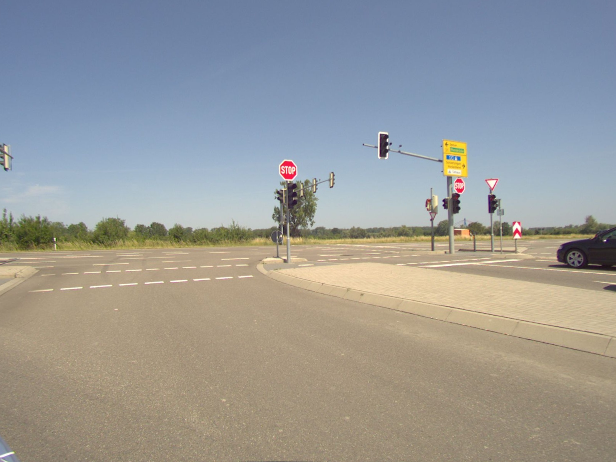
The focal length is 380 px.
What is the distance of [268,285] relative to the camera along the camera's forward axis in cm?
1016

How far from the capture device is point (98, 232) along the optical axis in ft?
115

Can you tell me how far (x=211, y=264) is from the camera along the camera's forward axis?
55.8 feet

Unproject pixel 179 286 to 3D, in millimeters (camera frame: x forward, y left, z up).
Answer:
(10005, 3406, -1433)

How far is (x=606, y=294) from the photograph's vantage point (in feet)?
22.1

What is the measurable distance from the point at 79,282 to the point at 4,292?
1.89 meters

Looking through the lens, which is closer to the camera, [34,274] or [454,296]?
[454,296]

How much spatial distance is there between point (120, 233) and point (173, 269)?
87.8 ft

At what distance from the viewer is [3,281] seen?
37.7 feet

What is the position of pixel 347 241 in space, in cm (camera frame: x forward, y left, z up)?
(4760, -473, -119)

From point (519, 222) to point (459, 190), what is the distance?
4724 millimetres

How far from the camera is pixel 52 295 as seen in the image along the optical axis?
870 cm

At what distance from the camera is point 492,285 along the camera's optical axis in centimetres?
804

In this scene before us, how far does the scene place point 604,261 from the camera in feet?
39.9

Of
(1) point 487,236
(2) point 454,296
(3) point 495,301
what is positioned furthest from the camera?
(1) point 487,236

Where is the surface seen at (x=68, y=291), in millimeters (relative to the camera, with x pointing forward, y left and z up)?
(9288, 6050, -1477)

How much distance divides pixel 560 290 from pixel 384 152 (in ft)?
45.3

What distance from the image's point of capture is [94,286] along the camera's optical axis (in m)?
10.2

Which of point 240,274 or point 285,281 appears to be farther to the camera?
point 240,274

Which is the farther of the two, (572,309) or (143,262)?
(143,262)

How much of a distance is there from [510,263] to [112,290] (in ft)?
44.7

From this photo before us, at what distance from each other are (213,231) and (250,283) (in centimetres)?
3176

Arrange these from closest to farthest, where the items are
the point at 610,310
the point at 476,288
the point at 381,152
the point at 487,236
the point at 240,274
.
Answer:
the point at 610,310 < the point at 476,288 < the point at 240,274 < the point at 381,152 < the point at 487,236
